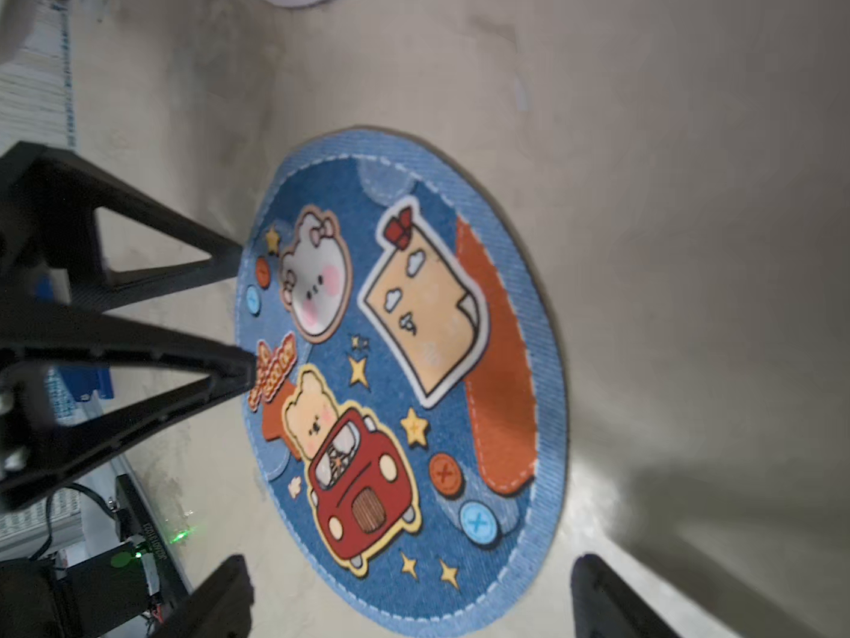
### How far must the end effector move forward until its tips are level with the red car?
3 inches.

### How far sideways must you move the gripper to be aligned with the red car?
Left 1 inch.

